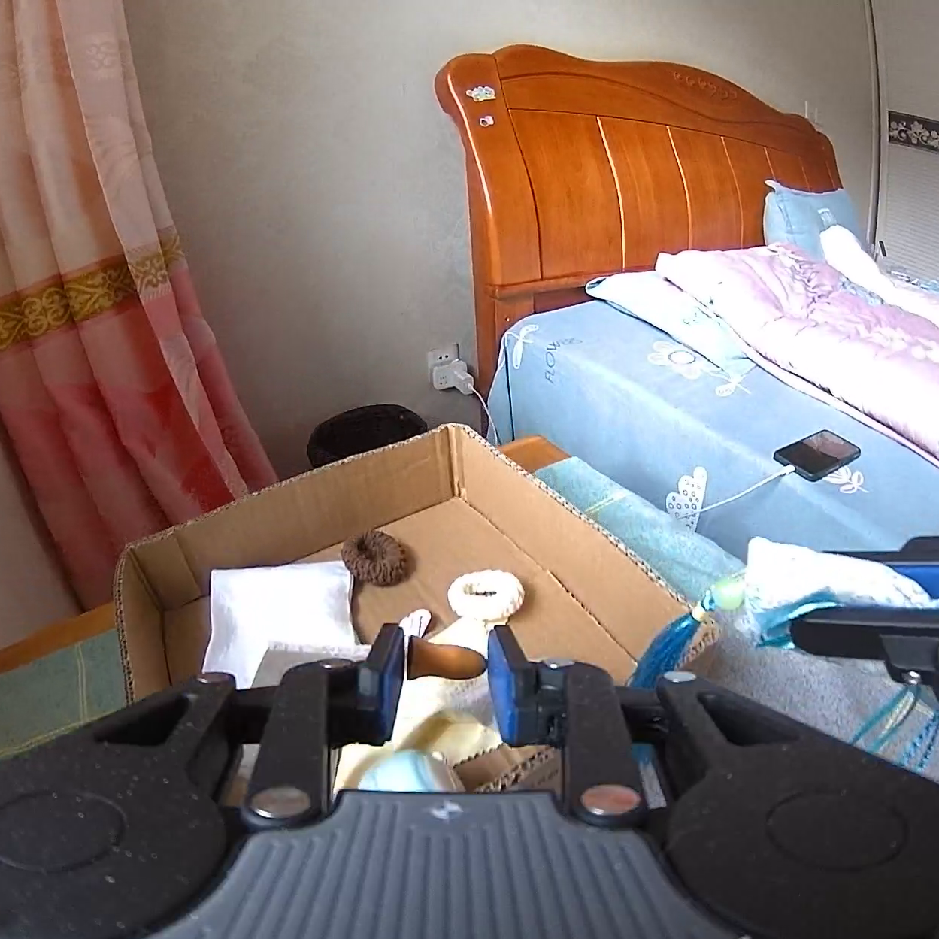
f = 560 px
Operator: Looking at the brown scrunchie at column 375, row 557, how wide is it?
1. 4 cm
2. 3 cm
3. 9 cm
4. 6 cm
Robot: 1
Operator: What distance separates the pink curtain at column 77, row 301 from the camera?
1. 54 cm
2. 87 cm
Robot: 1
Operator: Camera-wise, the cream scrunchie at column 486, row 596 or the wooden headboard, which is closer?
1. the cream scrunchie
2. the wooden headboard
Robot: 1
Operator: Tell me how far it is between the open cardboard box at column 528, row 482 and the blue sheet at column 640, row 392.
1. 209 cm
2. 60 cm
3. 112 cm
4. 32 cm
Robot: 2
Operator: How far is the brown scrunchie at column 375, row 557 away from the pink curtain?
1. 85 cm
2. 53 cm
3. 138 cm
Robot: 2
